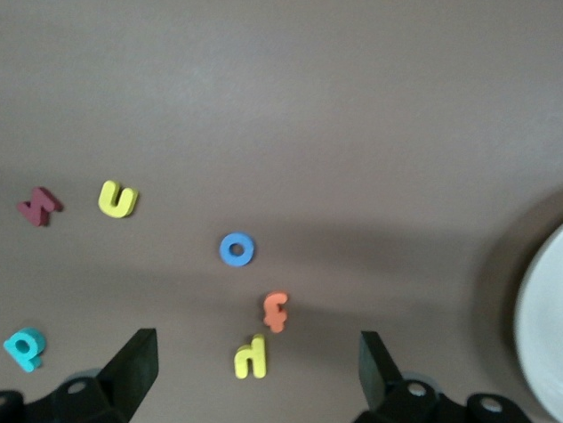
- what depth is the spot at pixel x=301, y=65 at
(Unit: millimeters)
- Its depth is about 243 millimeters.
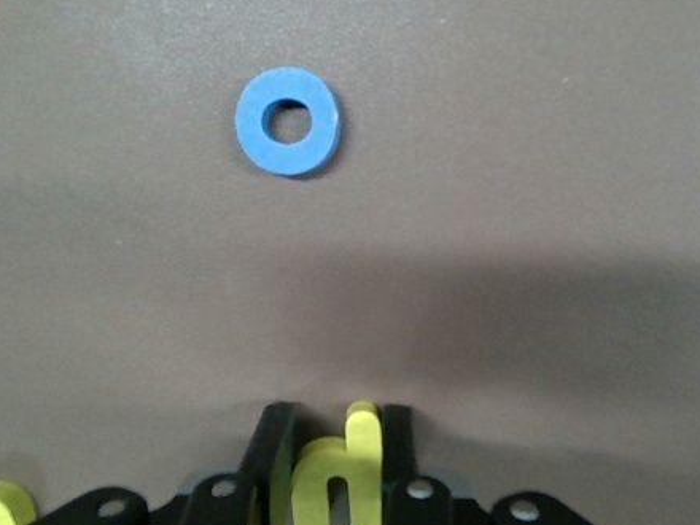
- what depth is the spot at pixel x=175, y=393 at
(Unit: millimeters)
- Its depth is about 166 millimeters.
